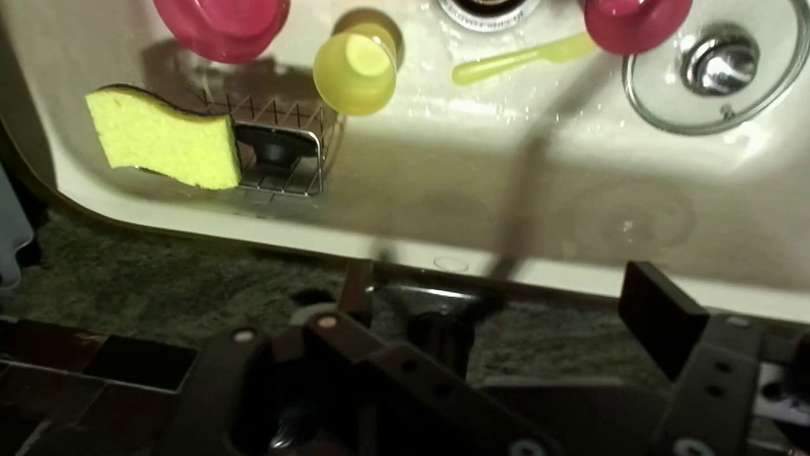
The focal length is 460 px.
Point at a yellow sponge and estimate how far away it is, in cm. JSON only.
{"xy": [159, 138], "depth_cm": 38.7}
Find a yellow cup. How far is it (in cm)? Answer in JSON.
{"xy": [355, 59], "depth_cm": 48.9}
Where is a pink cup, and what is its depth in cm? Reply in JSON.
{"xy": [226, 29], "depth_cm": 48.3}
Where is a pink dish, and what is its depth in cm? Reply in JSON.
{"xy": [628, 24], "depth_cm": 40.7}
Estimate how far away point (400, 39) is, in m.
0.477
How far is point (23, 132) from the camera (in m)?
0.367
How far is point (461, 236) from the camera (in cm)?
42.3
